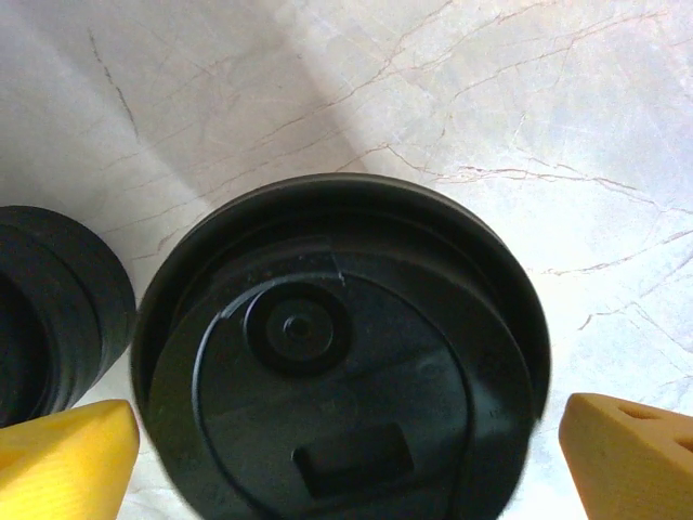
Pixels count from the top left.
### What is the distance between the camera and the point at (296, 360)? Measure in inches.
3.0 in

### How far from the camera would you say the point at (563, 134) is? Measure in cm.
18.0 cm

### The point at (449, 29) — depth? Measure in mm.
167 mm

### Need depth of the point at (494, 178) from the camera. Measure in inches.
7.3 in

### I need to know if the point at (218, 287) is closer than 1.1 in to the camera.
no

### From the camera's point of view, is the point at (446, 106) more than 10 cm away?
yes

